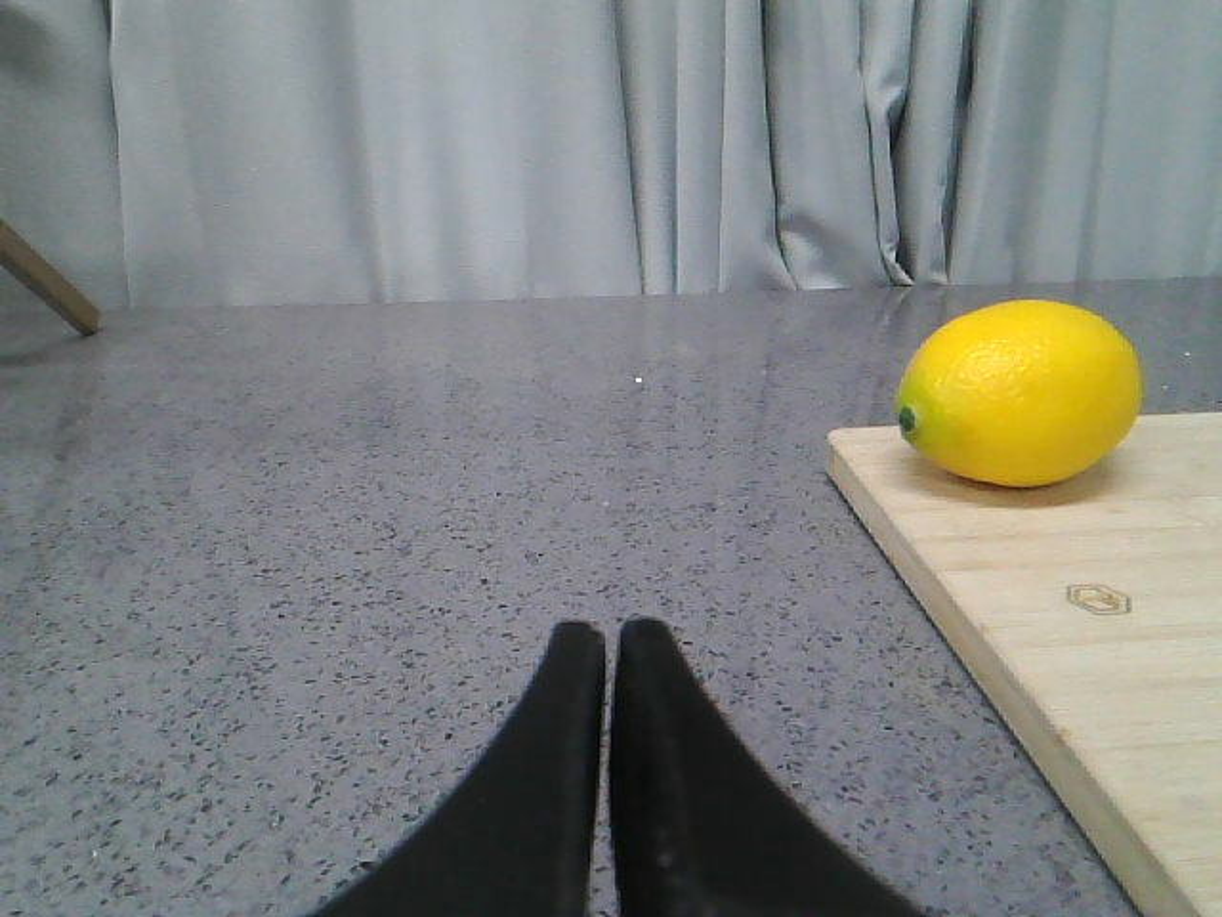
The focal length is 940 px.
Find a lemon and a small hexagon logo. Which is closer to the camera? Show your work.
Lemon: pixel (1020, 392), depth ≈ 30.7 cm
Small hexagon logo: pixel (1093, 597), depth ≈ 27.2 cm
Comparison: 27.2 < 30.7
Answer: small hexagon logo
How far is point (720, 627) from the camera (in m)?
0.294
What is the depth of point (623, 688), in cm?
9.5
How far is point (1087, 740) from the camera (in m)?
0.216
